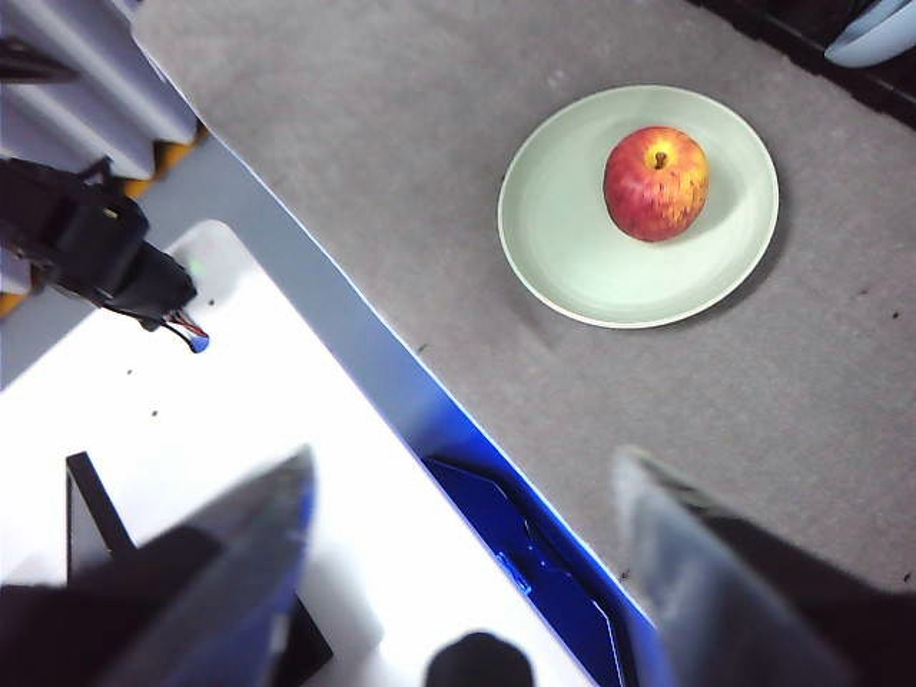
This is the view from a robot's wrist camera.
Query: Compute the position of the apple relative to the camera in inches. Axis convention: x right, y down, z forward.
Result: (4.9, -4.4, 16.9)
